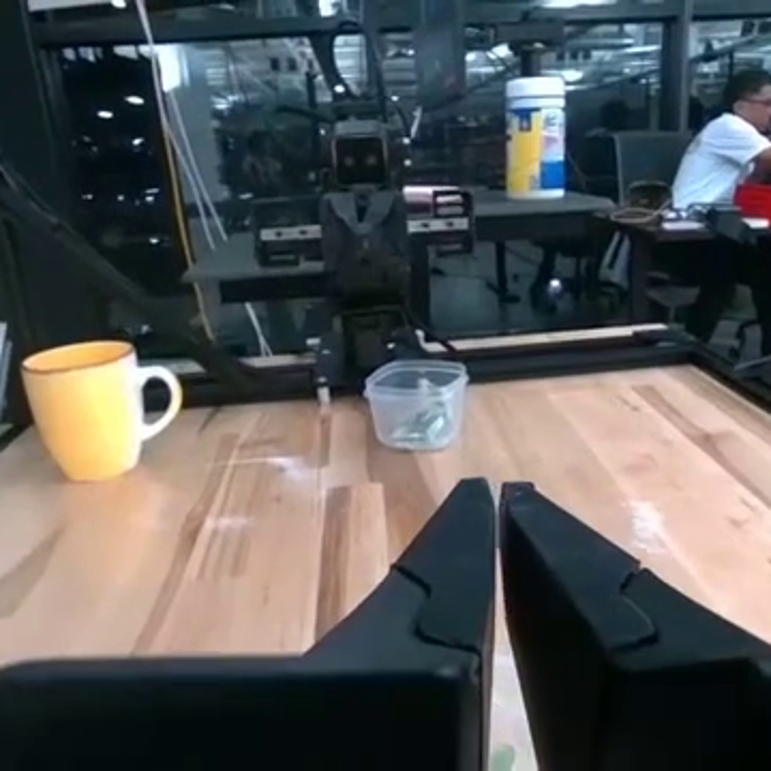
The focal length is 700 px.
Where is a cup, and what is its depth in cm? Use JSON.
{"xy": [86, 378], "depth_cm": 54.3}
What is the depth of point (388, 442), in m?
0.623
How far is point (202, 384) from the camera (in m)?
0.771
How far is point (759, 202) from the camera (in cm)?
228.9
